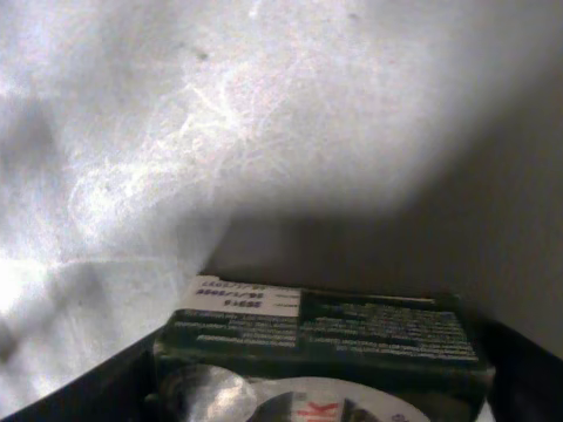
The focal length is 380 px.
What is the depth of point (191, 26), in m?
0.069
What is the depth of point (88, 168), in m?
0.078
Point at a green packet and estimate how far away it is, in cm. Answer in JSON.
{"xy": [273, 353], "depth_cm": 6.6}
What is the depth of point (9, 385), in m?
0.100
